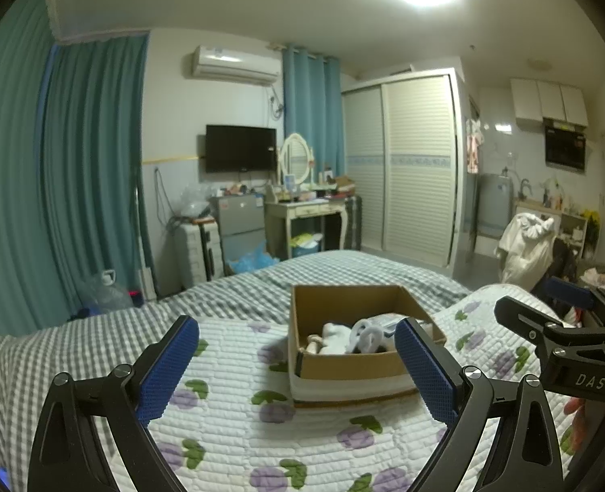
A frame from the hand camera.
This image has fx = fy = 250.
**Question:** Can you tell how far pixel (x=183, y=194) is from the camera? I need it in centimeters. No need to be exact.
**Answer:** Close to 184 cm.

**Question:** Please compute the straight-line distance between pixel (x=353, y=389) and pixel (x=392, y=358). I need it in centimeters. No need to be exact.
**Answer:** Just about 7 cm.

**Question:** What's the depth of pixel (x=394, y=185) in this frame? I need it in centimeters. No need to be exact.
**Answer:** I'd say 247 cm.

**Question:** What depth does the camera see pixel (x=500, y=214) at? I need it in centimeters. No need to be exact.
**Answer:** Roughly 244 cm from the viewpoint.

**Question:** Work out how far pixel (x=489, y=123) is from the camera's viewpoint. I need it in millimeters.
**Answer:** 2454 mm.

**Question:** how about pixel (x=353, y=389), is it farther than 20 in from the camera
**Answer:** No

